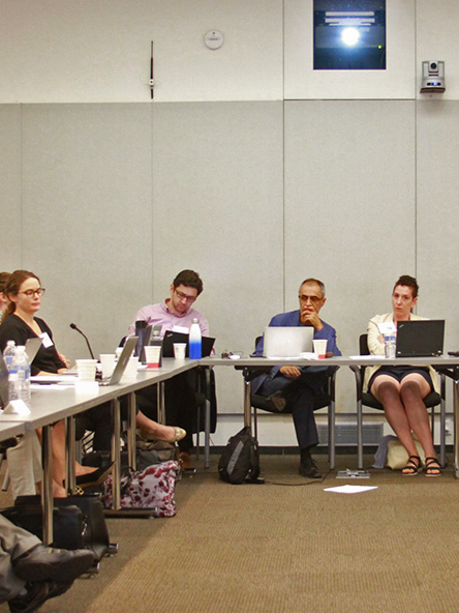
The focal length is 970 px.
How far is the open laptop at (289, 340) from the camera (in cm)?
614.5
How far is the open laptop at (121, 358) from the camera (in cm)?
441.8
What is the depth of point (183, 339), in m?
6.21
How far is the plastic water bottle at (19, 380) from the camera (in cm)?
337.1
